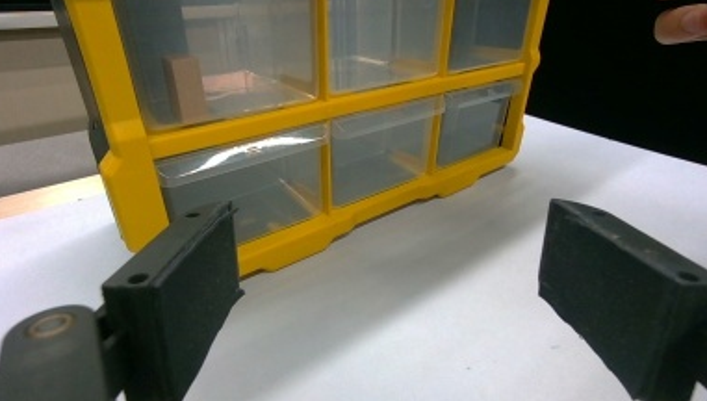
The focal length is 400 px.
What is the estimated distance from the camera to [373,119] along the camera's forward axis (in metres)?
0.31

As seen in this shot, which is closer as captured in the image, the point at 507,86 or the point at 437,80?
the point at 437,80

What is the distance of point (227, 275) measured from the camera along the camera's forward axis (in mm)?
95

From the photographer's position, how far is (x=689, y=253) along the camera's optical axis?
334 millimetres

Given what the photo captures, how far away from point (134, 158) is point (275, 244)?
4.70 inches

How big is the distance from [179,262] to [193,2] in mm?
187

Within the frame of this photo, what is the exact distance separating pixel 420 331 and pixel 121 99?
0.723 ft

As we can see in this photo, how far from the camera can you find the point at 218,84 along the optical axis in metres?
0.24

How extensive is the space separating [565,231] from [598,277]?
1.4cm

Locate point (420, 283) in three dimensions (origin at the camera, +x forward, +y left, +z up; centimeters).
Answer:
(30.3, -5.0, -6.2)

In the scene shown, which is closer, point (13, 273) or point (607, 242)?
point (607, 242)

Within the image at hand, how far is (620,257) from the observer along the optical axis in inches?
3.09

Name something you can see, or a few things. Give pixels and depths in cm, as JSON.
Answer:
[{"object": "drawers", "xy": [320, 110], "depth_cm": 27.9}, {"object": "small brown block", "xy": [186, 86], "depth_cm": 22.5}]

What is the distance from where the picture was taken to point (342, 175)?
33.2 cm

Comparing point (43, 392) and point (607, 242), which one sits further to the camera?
point (607, 242)

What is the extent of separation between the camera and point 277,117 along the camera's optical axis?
0.856 ft

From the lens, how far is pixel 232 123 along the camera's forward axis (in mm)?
246

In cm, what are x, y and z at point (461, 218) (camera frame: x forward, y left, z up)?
(37.8, -10.1, -1.6)
